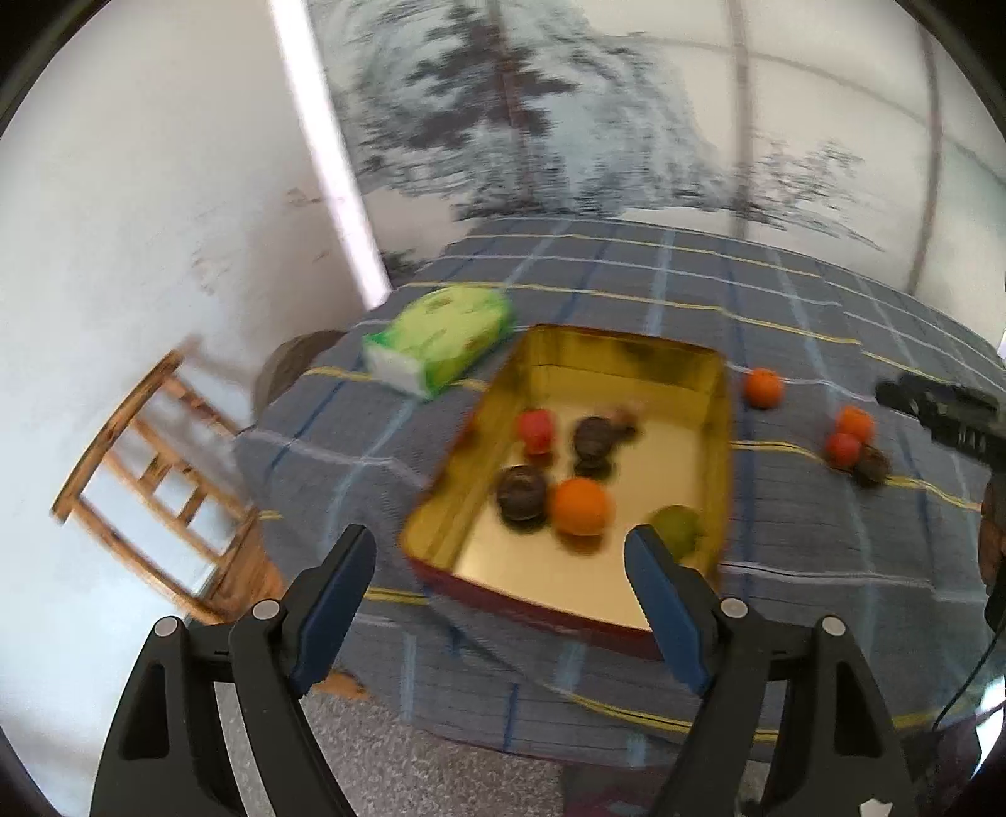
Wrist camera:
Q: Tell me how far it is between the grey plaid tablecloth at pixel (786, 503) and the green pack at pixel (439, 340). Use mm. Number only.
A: 325
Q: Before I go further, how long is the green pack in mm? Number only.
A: 163
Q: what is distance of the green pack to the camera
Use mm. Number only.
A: 347
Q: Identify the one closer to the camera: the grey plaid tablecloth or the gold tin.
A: gold tin
